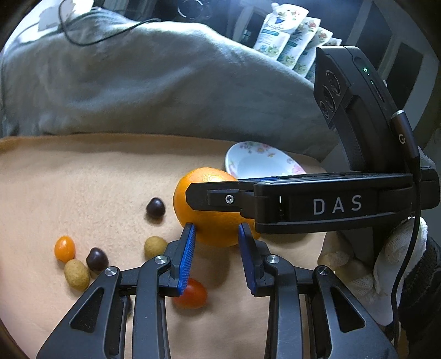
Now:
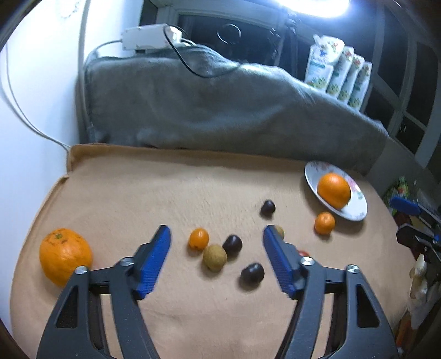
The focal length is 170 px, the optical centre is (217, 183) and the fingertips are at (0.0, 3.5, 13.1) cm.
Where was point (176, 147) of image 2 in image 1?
[71, 132]
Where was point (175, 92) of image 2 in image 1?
[64, 68]
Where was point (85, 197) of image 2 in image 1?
out of view
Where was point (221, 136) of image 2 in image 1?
[110, 114]
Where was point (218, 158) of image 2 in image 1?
[114, 141]
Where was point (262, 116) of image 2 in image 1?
[163, 82]
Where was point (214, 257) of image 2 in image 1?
[70, 277]
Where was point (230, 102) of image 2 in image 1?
[122, 70]
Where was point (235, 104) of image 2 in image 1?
[127, 71]
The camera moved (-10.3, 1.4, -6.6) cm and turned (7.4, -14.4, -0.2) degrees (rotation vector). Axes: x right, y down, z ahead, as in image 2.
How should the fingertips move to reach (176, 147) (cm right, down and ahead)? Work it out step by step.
In image 1: (71, 132)
Lens distortion: too large to triangulate
Depth by eye: about 31.6 cm
Right of the camera: about -7.9 cm
Down from the camera: about -6.9 cm
Offset = (right, down, depth) - fingertips = (-7.9, -6.9, 31.6) - (0.0, 3.5, 13.1) = (-7.9, -10.4, 18.5) cm
Would the fingertips close on that exact spot? no
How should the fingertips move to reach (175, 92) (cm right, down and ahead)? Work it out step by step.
In image 1: (64, 68)
Lens distortion: too large to triangulate
Depth by eye: about 25.1 cm
Right of the camera: about -7.1 cm
Down from the camera: about -15.3 cm
Offset = (right, down, depth) - fingertips = (-7.1, -15.3, 25.1) - (0.0, 3.5, 13.1) = (-7.1, -18.8, 12.0) cm
Would the fingertips close on that exact spot? no
